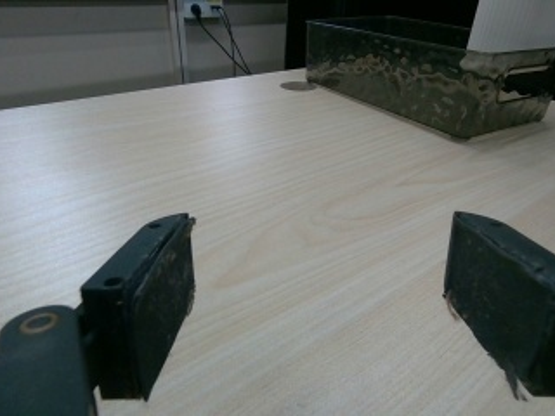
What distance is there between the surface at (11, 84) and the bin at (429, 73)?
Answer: 140.6 centimetres.
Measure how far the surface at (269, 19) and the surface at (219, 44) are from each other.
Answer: 25.0 centimetres.
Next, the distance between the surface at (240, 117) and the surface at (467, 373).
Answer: 31.9 centimetres.
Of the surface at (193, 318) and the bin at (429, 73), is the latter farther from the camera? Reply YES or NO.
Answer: YES.
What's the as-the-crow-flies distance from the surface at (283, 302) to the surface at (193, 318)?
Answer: 4.1 centimetres.
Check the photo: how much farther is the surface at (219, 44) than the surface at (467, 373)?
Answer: 141.7 centimetres.
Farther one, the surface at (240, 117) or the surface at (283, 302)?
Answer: The surface at (240, 117).
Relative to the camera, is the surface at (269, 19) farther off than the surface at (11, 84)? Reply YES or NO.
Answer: YES.
